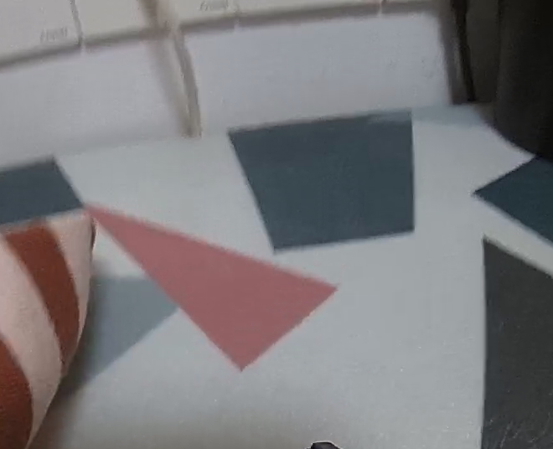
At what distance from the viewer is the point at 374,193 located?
0.290m

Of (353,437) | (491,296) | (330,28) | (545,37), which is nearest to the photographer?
(353,437)

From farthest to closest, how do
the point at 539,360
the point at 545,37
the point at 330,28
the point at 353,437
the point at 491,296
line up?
the point at 330,28 > the point at 545,37 > the point at 491,296 > the point at 539,360 > the point at 353,437

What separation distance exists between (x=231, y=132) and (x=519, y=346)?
0.205 metres

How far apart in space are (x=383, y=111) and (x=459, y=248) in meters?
0.135

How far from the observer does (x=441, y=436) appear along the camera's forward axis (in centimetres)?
17.7

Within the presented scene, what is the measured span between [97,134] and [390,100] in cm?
18.0

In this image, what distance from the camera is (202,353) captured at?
21.0cm

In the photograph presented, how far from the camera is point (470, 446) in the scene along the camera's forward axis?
0.174 m

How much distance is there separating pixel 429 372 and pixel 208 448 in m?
0.077

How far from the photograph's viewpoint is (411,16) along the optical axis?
1.166 ft

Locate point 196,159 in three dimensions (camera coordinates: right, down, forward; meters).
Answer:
(-0.041, -0.034, 0.327)

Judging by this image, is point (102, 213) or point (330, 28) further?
point (330, 28)

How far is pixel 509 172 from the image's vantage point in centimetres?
30.3

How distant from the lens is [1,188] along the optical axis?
31.9 cm

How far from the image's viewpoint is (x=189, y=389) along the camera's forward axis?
0.196m

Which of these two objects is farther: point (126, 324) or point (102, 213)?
point (102, 213)

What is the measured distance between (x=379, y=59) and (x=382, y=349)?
8.37 inches

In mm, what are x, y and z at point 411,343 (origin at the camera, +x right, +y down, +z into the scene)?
(48, 39, 210)

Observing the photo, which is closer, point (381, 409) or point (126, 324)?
point (381, 409)

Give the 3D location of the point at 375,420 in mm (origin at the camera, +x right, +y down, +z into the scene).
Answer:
(32, 58, 184)

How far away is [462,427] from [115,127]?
0.851ft

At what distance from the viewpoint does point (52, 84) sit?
33.2 centimetres
